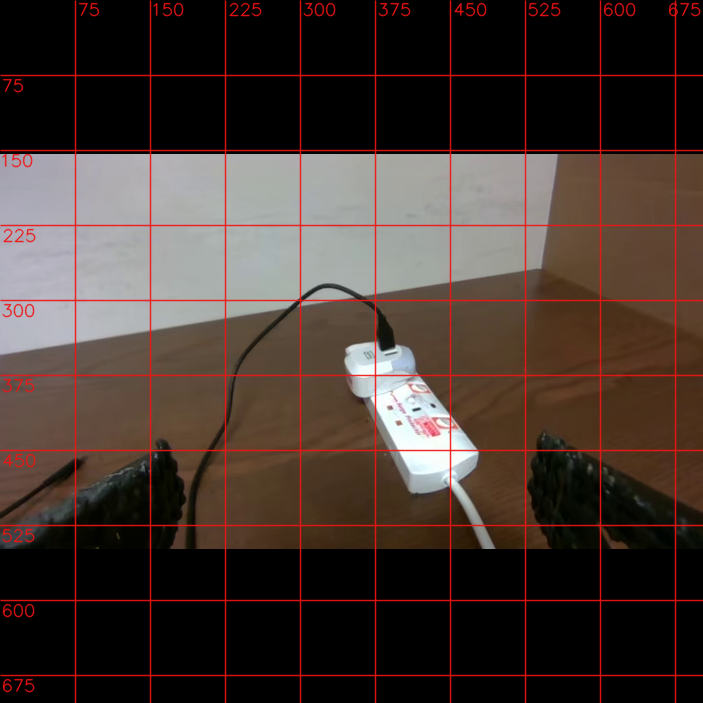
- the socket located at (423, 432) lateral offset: right 0.063 m
